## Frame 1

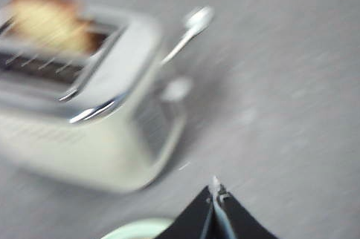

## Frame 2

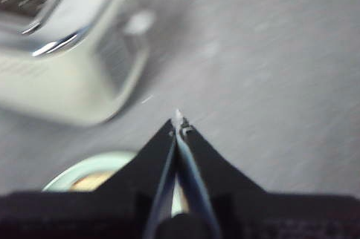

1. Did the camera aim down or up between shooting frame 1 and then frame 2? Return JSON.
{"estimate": "down"}
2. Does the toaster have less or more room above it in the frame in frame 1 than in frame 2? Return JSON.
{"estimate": "more"}
